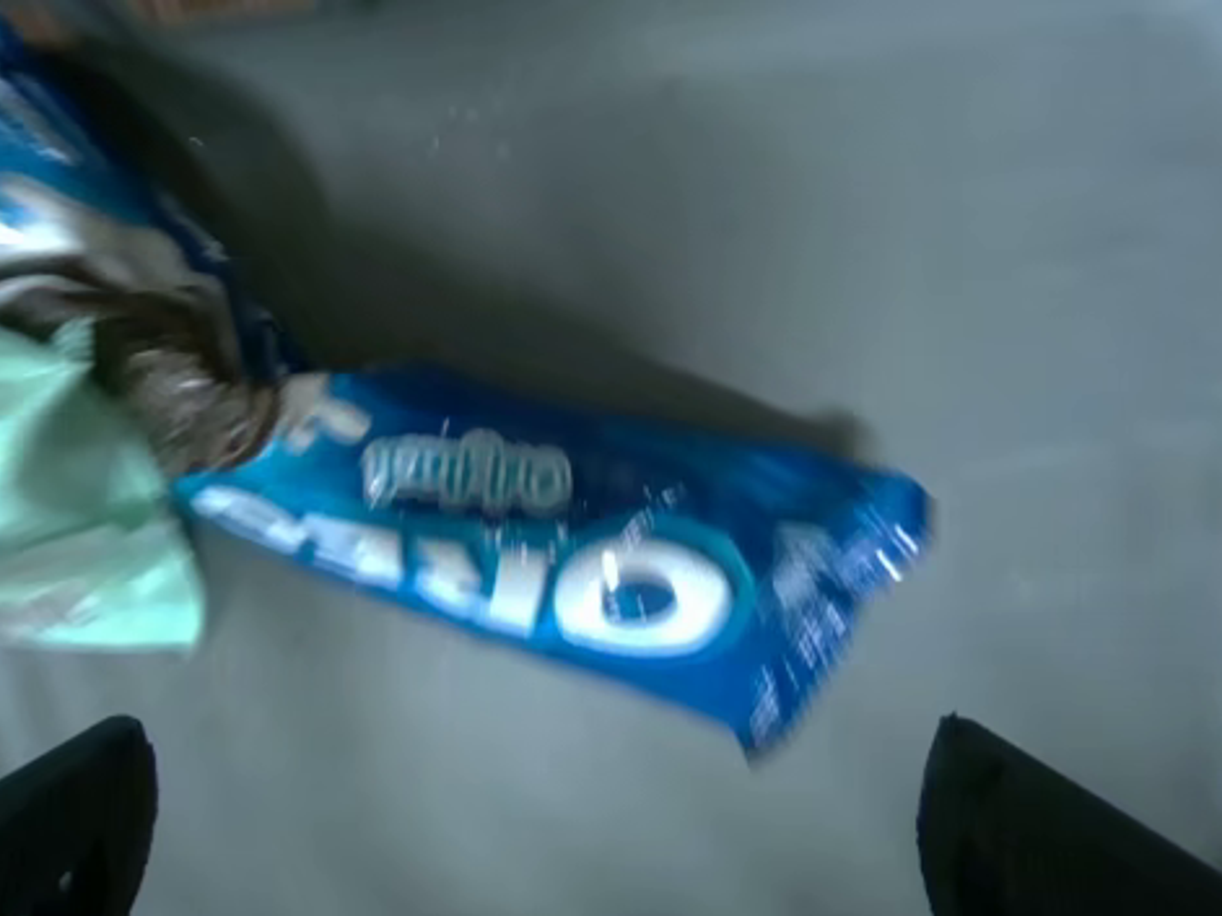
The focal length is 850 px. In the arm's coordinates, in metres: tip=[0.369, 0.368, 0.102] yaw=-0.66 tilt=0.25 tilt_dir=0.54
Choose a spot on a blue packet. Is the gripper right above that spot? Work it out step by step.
Blue packet: pixel (668, 554)
Spot straight below the gripper: (492, 605)
Error right in the picture ≈ 0.030 m
Error up in the picture ≈ 0.008 m
Picture right, in the arm's axes = (cos(yaw), sin(yaw)) = (cos(-0.66), sin(-0.66)) = (0.790, -0.613)
Picture up, in the arm's axes = (-sin(yaw), cos(yaw)) = (0.613, 0.790)
Move = error right * picture right + error up * picture up = 0.030 * (0.790, -0.613) + 0.008 * (0.613, 0.790) = (0.029, -0.012) m
New position = tip + move = (0.369, 0.368) + (0.029, -0.012) = (0.398, 0.356) m
Length of the move = sqrt(0.029^2 + (-0.012)^2) = 0.031 m
Lined up (within 0.02 m)? 0.031 >= 0.02, so no
